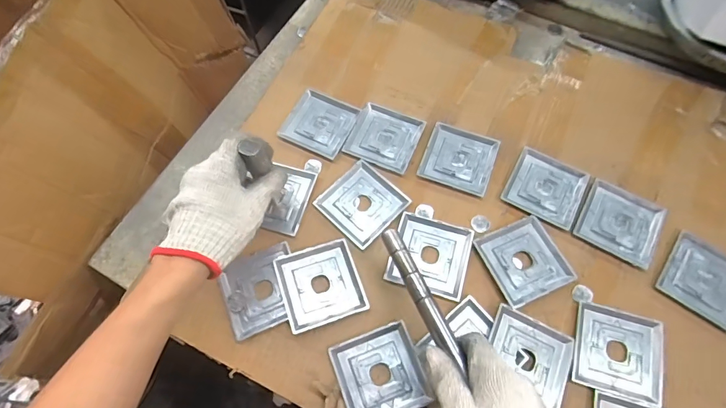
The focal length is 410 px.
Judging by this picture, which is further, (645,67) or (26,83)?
(645,67)

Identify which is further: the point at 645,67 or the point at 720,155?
the point at 645,67

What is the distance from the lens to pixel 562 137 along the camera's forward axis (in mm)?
572

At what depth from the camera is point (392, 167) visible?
54.5 centimetres

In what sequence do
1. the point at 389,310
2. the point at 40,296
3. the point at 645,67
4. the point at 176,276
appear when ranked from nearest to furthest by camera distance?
the point at 176,276, the point at 389,310, the point at 40,296, the point at 645,67

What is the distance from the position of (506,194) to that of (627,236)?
0.491 feet

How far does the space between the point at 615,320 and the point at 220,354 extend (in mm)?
446

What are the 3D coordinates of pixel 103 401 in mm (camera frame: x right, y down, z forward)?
(-203, 155, 322)

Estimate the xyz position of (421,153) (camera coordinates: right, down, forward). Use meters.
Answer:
(0.078, -0.068, 0.555)

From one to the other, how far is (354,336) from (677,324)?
364 millimetres

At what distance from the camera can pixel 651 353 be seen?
1.473ft

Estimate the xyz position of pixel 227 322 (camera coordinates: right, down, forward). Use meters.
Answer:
(-0.155, 0.135, 0.470)

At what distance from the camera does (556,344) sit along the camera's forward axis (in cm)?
45.0

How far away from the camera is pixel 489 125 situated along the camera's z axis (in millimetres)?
577

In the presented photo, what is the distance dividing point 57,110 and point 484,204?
55.7cm

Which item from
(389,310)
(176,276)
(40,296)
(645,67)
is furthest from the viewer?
(645,67)

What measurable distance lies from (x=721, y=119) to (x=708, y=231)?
0.602 feet

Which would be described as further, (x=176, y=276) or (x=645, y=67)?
(x=645, y=67)

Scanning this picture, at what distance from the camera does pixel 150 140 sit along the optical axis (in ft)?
2.200

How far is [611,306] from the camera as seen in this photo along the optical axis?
1.529 ft

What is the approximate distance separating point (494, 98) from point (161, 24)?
1.757 feet

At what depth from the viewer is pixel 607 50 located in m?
0.654

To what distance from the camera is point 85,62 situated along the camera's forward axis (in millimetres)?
552
